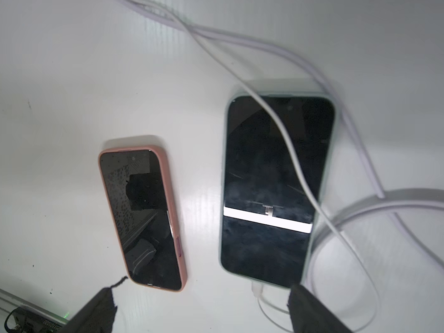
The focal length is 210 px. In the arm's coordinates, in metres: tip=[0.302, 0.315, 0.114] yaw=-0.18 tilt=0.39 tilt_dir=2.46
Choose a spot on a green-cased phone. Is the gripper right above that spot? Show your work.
Green-cased phone: at (270, 189)
Spot straight below the gripper: (239, 210)
Offset right in the picture ≈ 0.024 m
Offset up in the picture ≈ 0.021 m
Picture right, in the arm's axes = (cos(yaw), sin(yaw)) = (cos(-0.18), sin(-0.18)) = (0.984, -0.179)
Picture up, in the arm's axes = (-sin(yaw), cos(yaw)) = (0.179, 0.984)
Move = offset right × picture right + offset up × picture up = 0.024 × (0.984, -0.179) + 0.021 × (0.179, 0.984) = (0.027, 0.016) m
Target = tip + move = (0.302, 0.315) + (0.027, 0.016) = (0.329, 0.331) m
Distance to move = √(0.027² + 0.016²) = 0.031 m
Lined up (within 0.02 m)? 0.031 ≥ 0.02, so no
